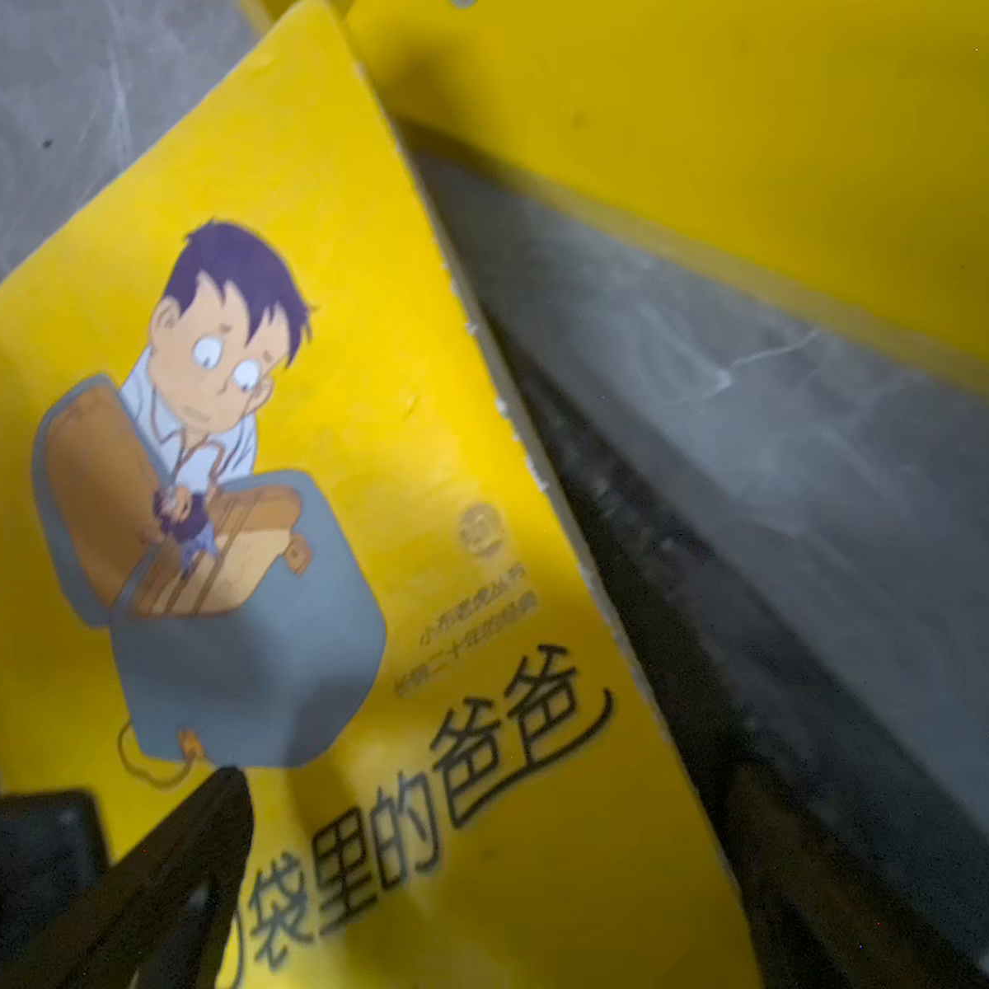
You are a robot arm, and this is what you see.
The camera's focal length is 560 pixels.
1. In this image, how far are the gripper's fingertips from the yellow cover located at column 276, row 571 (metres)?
Measured from the fingertips, the yellow cover located at column 276, row 571 is 0.055 metres away.
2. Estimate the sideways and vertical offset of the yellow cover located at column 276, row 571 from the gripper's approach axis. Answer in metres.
To center the yellow cover located at column 276, row 571 on the tool axis, the gripper moves 0.040 metres left and 0.022 metres up.
